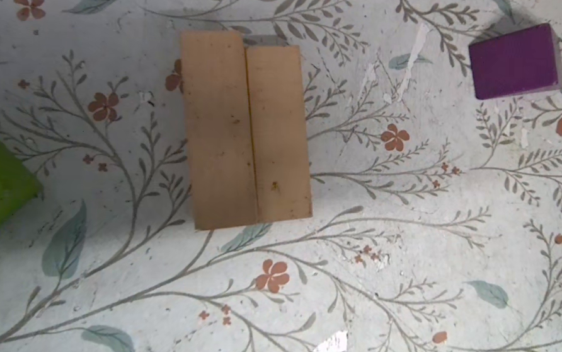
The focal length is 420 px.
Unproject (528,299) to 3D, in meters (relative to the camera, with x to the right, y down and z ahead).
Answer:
(0.138, 0.065, 0.218)

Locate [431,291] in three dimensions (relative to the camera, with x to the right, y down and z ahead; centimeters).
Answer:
(8.0, 5.6, 21.5)

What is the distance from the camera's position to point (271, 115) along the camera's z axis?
0.196 m

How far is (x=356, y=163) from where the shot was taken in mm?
213

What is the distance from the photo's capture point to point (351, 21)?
21.3 centimetres

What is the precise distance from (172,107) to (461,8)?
0.157 m

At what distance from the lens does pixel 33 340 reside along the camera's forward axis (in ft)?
0.682

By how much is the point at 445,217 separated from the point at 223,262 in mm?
114

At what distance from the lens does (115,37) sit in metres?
0.208

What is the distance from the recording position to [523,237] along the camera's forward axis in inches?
8.56

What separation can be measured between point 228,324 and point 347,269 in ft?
0.198

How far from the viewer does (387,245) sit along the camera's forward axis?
0.214m

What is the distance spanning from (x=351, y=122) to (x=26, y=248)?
0.151 metres

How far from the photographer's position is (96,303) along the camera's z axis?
0.209 m

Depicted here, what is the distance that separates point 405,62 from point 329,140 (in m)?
0.056

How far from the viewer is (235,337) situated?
211 millimetres

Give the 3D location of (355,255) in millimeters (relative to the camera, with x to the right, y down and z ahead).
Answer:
(39, 37, 213)

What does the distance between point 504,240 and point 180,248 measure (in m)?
0.167
